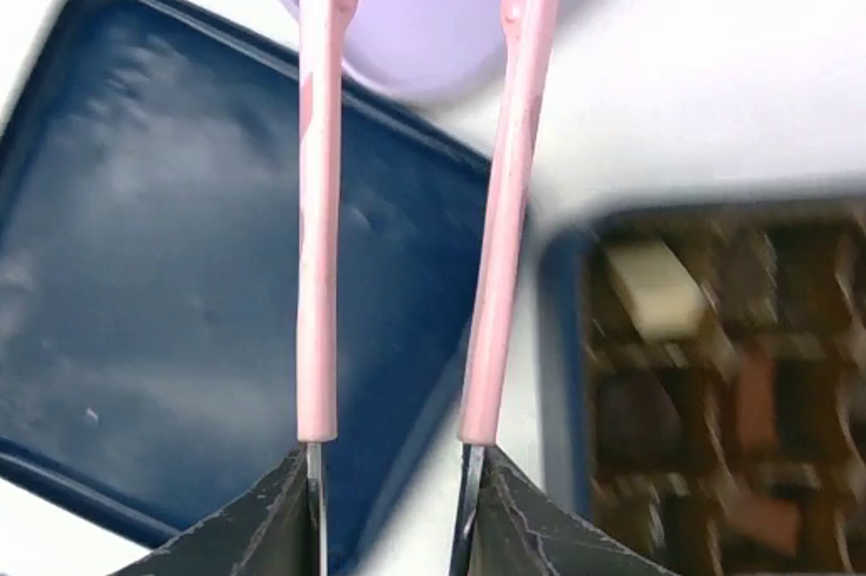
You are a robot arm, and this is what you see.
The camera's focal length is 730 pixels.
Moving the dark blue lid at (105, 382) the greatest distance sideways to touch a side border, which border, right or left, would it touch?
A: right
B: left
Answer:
A
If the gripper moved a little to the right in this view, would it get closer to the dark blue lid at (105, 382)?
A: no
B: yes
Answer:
A
